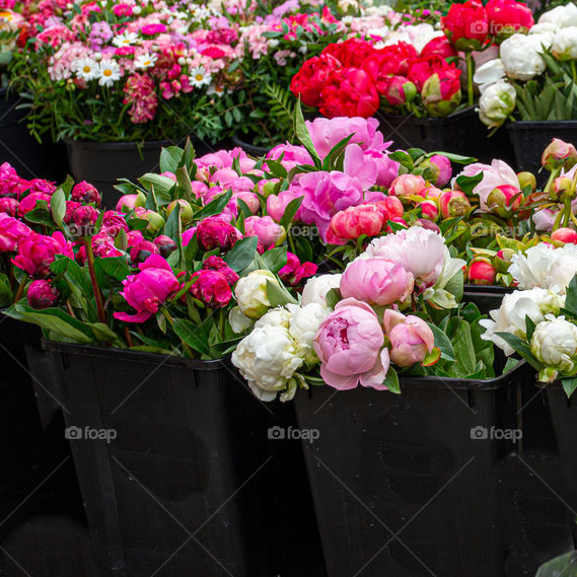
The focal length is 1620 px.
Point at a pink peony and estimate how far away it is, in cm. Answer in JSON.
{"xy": [352, 347], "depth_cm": 179.1}
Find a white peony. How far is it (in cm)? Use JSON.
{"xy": [269, 358], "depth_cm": 183.6}
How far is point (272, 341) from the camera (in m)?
1.833
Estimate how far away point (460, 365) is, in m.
1.930
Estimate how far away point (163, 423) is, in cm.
202.4
